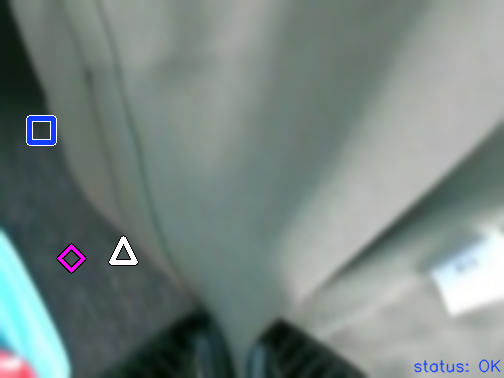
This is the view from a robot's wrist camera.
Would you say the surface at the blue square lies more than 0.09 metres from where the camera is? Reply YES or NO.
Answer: YES
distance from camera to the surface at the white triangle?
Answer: roughly 0.193 metres
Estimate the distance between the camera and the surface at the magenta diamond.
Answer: roughly 0.195 metres
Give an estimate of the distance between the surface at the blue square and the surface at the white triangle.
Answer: roughly 0.040 metres
